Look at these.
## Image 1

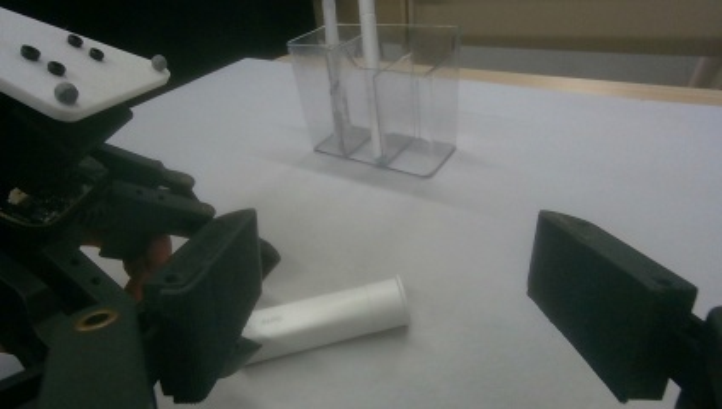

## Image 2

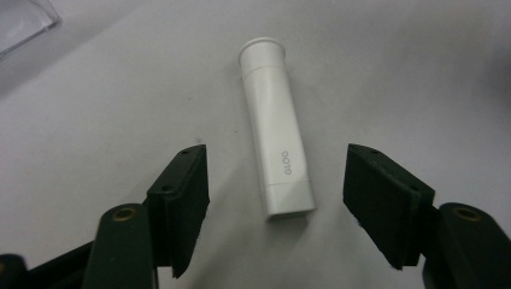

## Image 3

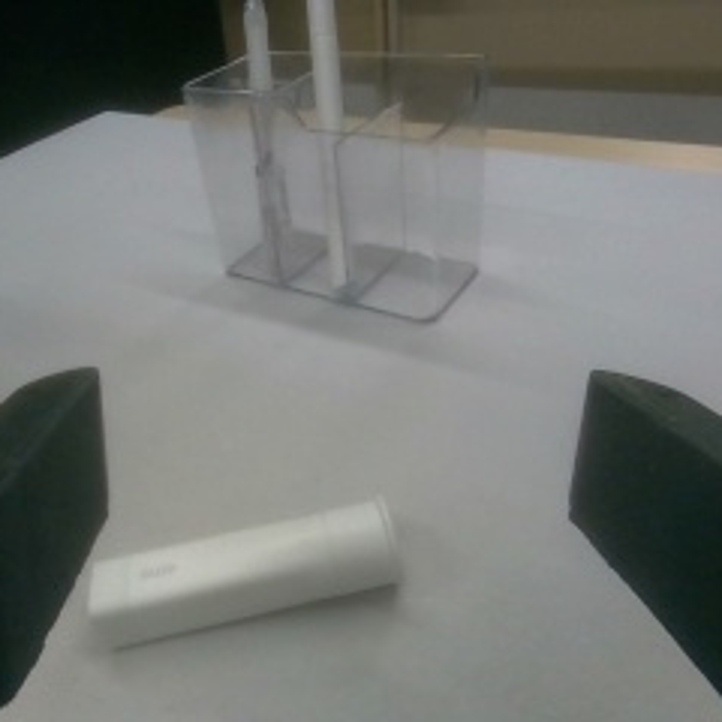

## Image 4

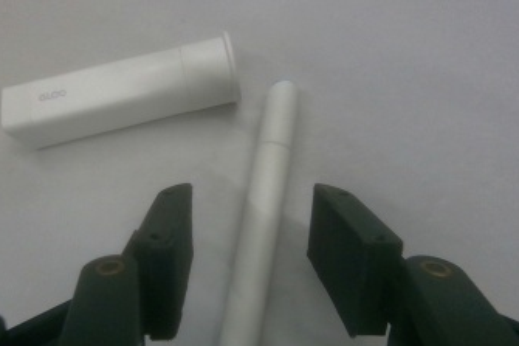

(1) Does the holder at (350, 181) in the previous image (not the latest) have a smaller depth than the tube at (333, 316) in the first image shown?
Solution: No
